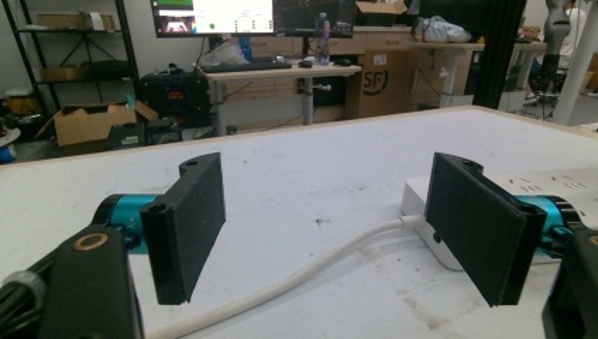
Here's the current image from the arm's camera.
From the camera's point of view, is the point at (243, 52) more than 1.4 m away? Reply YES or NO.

YES

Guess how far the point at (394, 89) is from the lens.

2.75 m

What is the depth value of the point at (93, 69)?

2.54 m

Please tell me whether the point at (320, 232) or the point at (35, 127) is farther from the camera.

the point at (35, 127)

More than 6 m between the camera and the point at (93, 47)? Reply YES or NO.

NO

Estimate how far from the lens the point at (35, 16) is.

2.41 m

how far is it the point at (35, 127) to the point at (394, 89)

3.01 m

